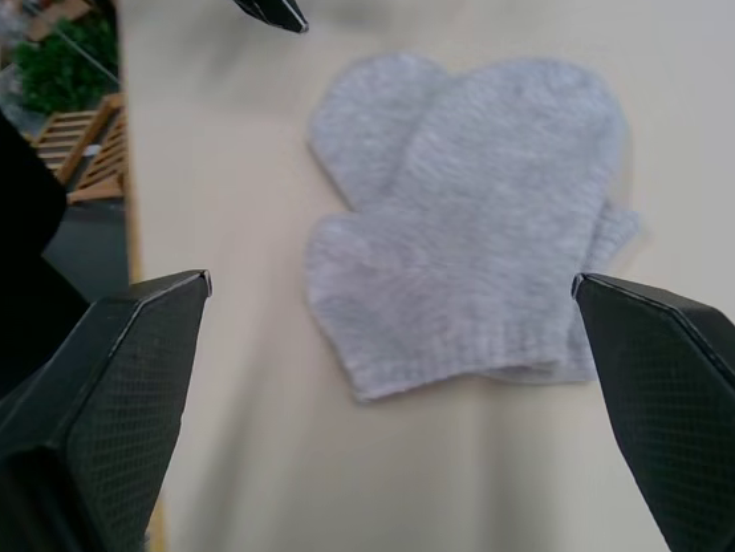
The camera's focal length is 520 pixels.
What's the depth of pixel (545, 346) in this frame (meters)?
roughly 0.167 meters
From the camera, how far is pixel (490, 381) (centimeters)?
roughly 16.7 centimeters
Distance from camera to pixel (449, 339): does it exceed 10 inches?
no
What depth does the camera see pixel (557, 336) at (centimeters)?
roughly 16.7 centimeters
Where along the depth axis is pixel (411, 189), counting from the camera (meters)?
roughly 0.206 meters
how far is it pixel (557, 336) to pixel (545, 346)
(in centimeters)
roughly 0.5 centimeters
